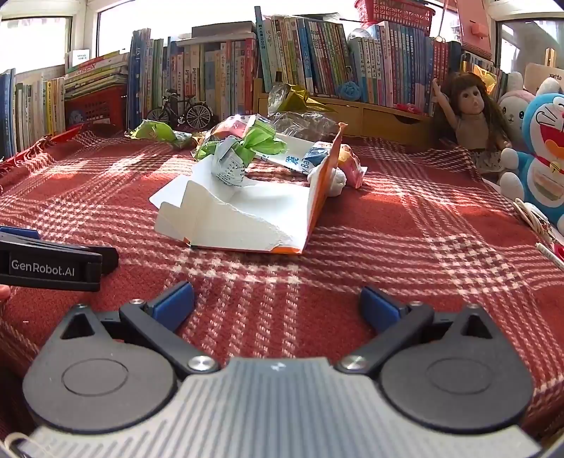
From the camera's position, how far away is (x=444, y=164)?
17.16 inches

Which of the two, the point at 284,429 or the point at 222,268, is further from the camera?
the point at 222,268

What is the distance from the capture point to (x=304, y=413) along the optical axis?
0.137 ft

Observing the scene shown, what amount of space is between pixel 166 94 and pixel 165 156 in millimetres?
325

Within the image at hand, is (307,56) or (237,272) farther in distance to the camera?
(307,56)

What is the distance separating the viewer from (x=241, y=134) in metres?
0.313

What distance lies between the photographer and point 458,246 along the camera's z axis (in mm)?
200

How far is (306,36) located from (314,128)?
367 mm

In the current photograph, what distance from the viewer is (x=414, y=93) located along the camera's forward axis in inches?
21.75

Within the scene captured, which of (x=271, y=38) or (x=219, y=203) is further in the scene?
(x=271, y=38)

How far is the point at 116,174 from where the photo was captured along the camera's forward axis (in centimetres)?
30.5

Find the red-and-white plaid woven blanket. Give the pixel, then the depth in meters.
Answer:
[387, 246], 0.201 meters

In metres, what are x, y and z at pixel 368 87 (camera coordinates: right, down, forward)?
(0.215, -0.327, 0.541)

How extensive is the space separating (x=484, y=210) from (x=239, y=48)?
2.022 feet

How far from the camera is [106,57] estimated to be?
1.654 feet

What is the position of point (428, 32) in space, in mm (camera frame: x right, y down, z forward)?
(407, -519, 482)

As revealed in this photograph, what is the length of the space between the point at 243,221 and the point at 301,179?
0.144 m

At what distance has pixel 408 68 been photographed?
1.708ft
